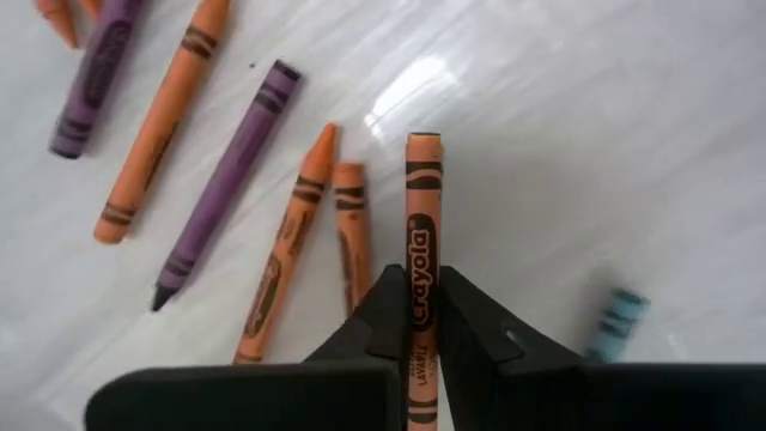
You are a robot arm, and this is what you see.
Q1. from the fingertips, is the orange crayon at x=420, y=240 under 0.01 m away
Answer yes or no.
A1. No

